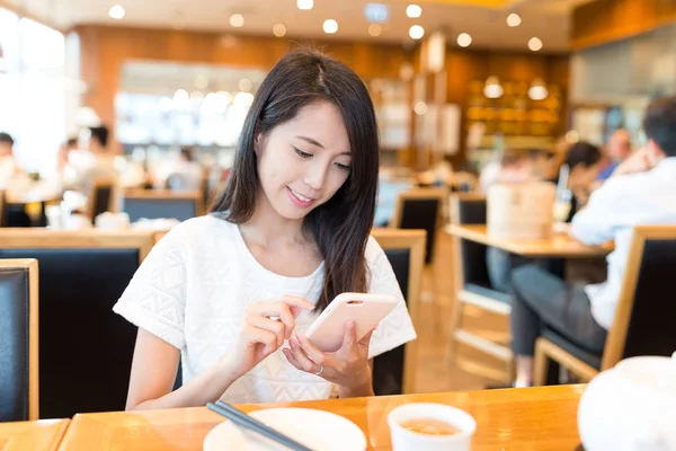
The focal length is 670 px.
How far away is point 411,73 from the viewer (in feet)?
41.2

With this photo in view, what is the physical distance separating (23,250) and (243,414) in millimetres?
1025

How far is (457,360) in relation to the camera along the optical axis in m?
3.82

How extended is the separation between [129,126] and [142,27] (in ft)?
5.65

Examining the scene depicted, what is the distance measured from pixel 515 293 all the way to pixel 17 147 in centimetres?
812

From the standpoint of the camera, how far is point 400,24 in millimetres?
10375

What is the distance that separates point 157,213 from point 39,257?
1766 millimetres

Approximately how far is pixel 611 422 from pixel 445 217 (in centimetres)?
935

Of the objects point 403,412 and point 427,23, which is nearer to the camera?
point 403,412

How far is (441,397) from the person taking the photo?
39.0 inches

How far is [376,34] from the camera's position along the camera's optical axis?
11.5 meters

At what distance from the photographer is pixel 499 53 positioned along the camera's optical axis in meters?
12.9

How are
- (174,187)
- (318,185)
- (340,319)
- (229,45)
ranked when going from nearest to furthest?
1. (340,319)
2. (318,185)
3. (174,187)
4. (229,45)

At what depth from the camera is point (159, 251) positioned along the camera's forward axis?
1.24 m

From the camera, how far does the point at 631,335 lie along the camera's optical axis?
6.77ft

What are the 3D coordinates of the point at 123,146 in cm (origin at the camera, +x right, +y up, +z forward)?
(-379, 140, 1184)

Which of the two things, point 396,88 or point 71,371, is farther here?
point 396,88

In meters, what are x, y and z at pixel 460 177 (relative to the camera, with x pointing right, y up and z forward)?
(1.82, 0.71, 9.98)

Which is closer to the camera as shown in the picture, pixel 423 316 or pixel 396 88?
pixel 423 316

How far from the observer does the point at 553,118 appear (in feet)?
44.4

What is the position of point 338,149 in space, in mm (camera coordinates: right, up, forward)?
(1, 139, 1225)

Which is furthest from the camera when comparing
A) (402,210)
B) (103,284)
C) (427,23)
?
(427,23)

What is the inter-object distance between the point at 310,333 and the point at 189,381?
0.25 metres
